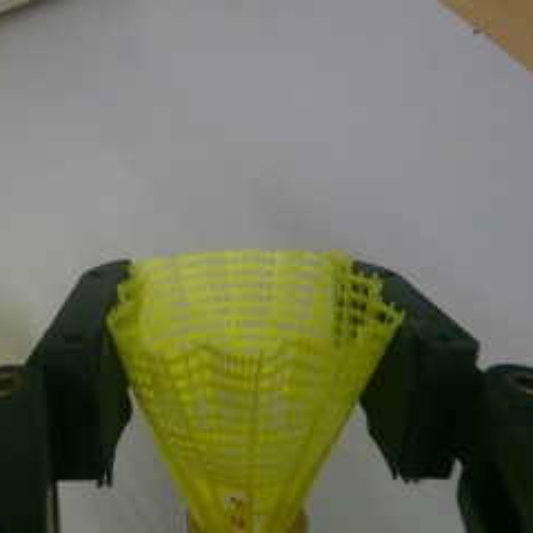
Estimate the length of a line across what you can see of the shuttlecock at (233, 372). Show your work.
Actual size ≈ 4.2 cm
Edges: (116, 311), (340, 428)
Size in pixels = √((340 - 116)² + (428 - 311)²) = 253 px
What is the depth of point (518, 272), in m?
0.182
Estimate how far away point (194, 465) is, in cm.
7.5
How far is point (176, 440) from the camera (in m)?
0.077
